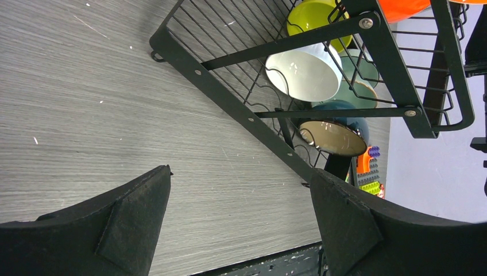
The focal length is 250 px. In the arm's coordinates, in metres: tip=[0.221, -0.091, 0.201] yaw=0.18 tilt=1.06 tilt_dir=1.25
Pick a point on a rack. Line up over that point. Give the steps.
Rack: at (215, 38)
Going straight down, the gripper lands at: (135, 154)
Gap right in the picture ~ 0.108 m
Gap up in the picture ~ 0.164 m
Picture right, in the arm's axes = (cos(yaw), sin(yaw)) = (cos(0.18), sin(0.18)) = (0.984, 0.179)
Picture up, in the arm's axes = (-sin(yaw), cos(yaw)) = (-0.179, 0.984)
Move = gap right * picture right + gap up * picture up = 0.108 * (0.984, 0.179) + 0.164 * (-0.179, 0.984) = (0.077, 0.181) m
New position = tip + move = (0.221, -0.091) + (0.077, 0.181) = (0.298, 0.090) m
Distance to move = sqrt(0.077**2 + 0.181**2) = 0.197 m
Lined up to begin with (within 0.02 m)? 0.197 >= 0.02, so no
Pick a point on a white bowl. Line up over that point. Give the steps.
White bowl: at (303, 65)
Going straight down, the gripper lands at: (135, 154)
Gap right in the picture ~ 0.234 m
Gap up in the picture ~ 0.135 m
Picture right, in the arm's axes = (cos(yaw), sin(yaw)) = (cos(0.18), sin(0.18)) = (0.984, 0.179)
Picture up, in the arm's axes = (-sin(yaw), cos(yaw)) = (-0.179, 0.984)
Move = gap right * picture right + gap up * picture up = 0.234 * (0.984, 0.179) + 0.135 * (-0.179, 0.984) = (0.206, 0.175) m
New position = tip + move = (0.221, -0.091) + (0.206, 0.175) = (0.427, 0.084) m
Distance to move = sqrt(0.206**2 + 0.175**2) = 0.270 m
Lined up to begin with (within 0.02 m)? 0.270 >= 0.02, so no
